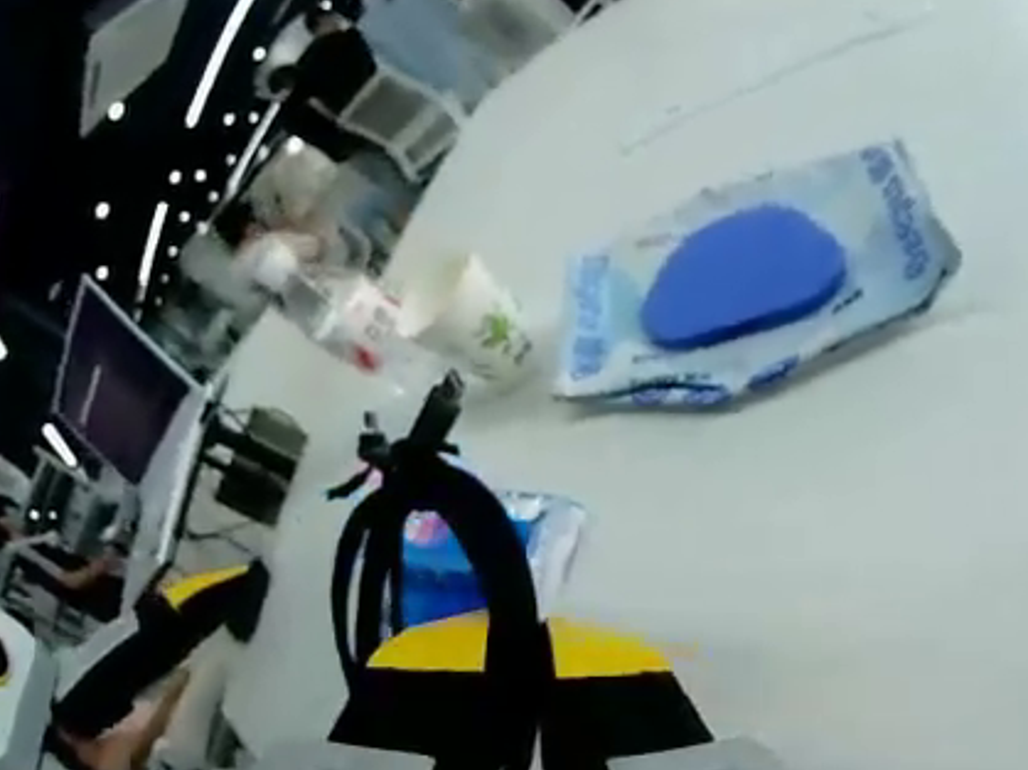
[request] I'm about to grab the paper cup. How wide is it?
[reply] The paper cup measures 0.055 m across.
